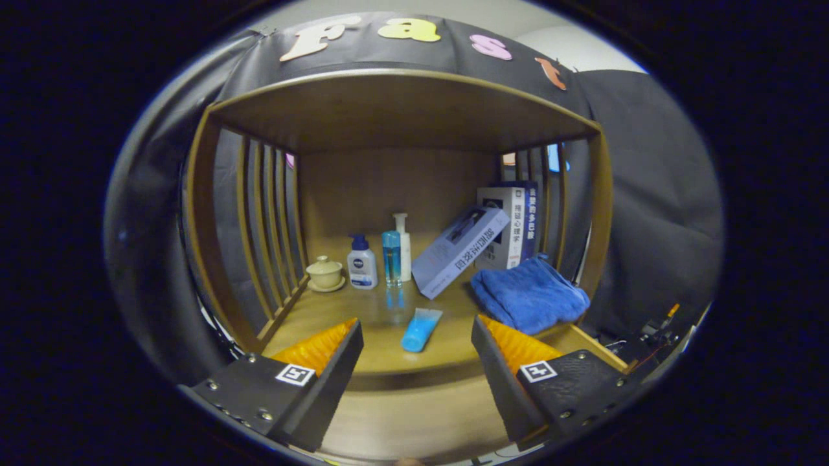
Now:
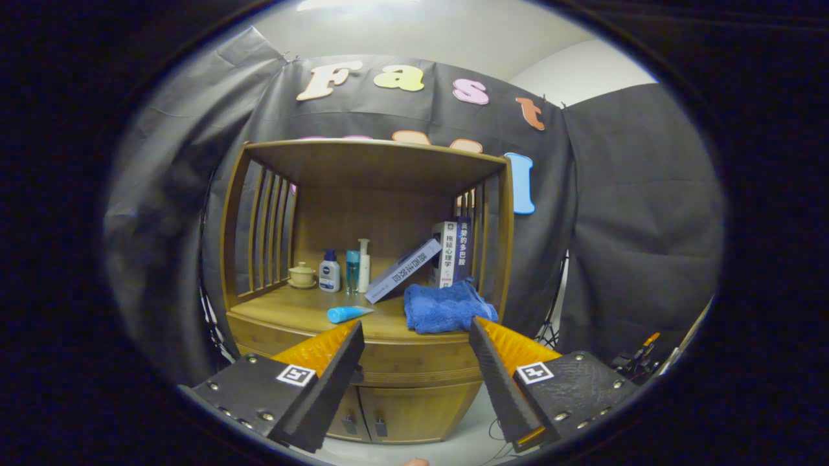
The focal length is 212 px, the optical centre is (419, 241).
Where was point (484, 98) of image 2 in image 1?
[507, 54]
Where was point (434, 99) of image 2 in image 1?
[455, 51]
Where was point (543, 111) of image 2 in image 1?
[561, 73]
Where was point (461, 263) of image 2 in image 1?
[530, 236]
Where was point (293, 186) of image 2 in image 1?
[290, 157]
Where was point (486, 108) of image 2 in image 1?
[510, 64]
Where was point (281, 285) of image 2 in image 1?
[301, 292]
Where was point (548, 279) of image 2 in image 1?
[579, 243]
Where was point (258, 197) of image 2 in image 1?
[245, 179]
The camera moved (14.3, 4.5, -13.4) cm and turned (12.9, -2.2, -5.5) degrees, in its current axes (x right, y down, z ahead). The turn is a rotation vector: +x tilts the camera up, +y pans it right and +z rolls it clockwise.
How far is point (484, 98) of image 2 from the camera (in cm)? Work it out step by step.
Same point in image 1: (507, 54)
Lens distortion: too large to triangulate
Estimated depth ≈ 73.4 cm
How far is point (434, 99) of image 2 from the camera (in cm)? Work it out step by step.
Same point in image 1: (455, 51)
Lens distortion: too large to triangulate
Estimated depth ≈ 68.6 cm
